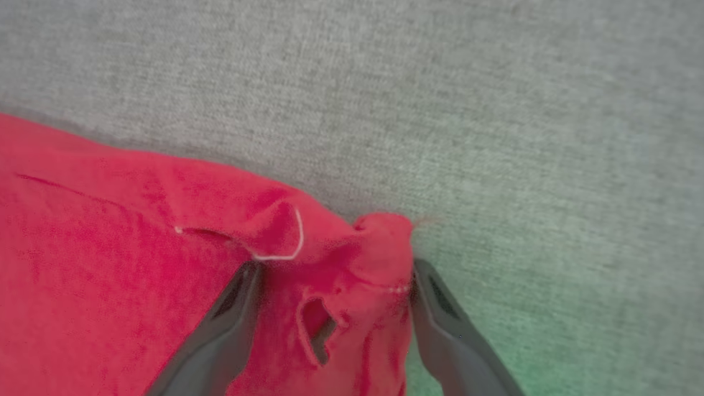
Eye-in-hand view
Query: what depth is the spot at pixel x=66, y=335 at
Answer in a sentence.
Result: From the lens, the spot at pixel x=66, y=335 is about 9.3 cm away.
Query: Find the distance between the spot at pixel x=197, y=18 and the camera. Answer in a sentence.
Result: The z-distance from the camera to the spot at pixel x=197, y=18 is 11.0 cm.
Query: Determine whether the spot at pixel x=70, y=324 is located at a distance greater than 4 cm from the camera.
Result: Yep
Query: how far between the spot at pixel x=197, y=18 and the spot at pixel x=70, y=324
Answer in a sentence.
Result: The spot at pixel x=197, y=18 and the spot at pixel x=70, y=324 are 10.0 cm apart.
